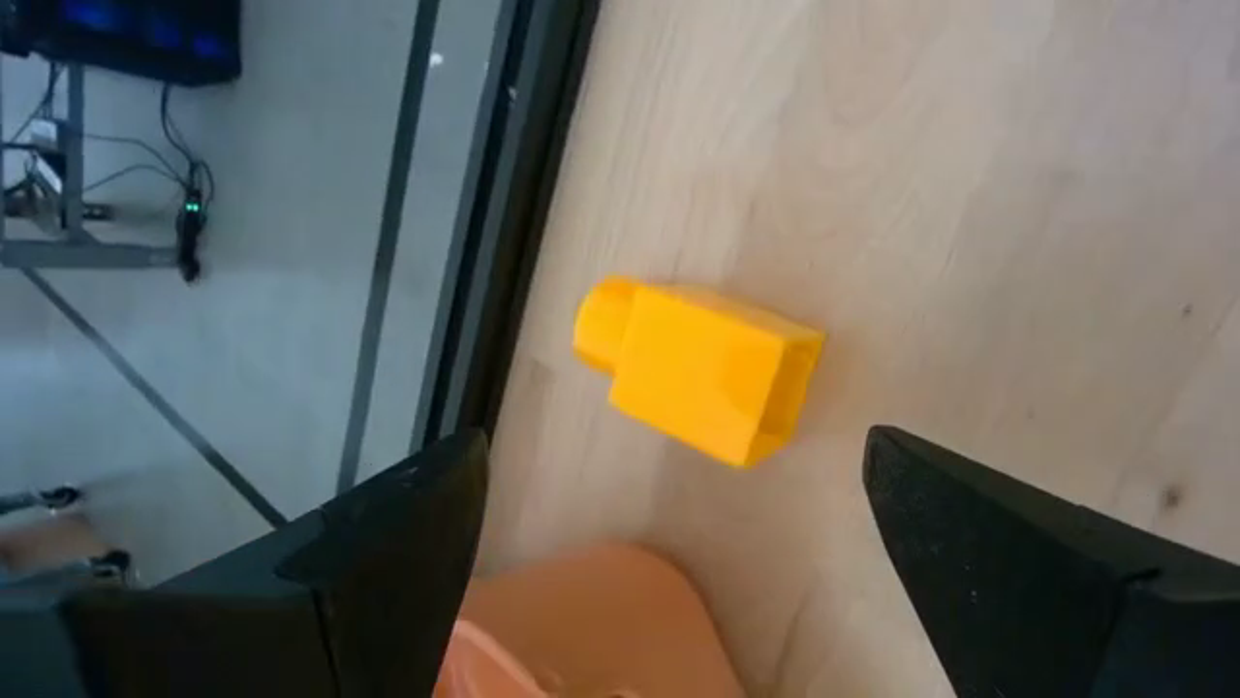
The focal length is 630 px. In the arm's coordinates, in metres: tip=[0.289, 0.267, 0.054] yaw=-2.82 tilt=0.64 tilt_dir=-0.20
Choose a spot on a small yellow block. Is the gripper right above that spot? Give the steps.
Small yellow block: at (700, 369)
Where the gripper would land: (750, 438)
Gap right in the image ≈ -0.012 m
Gap up in the image ≈ 0.015 m
Image right, in the arm's axes = (cos(yaw), sin(yaw)) = (cos(-2.82), sin(-2.82)) = (-0.949, -0.316)
Image up, in the arm's axes = (-sin(yaw), cos(yaw)) = (0.316, -0.949)
Move = gap right * image right + gap up * image up = -0.012 * (-0.949, -0.316) + 0.015 * (0.316, -0.949) = (0.016, -0.010) m
New position = tip + move = (0.289, 0.267) + (0.016, -0.010) = (0.305, 0.257) m
Distance to move = sqrt(0.016^2 + (-0.010)^2) = 0.019 m
Lined up (within 0.02 m)? 0.019 < 0.02, so yes
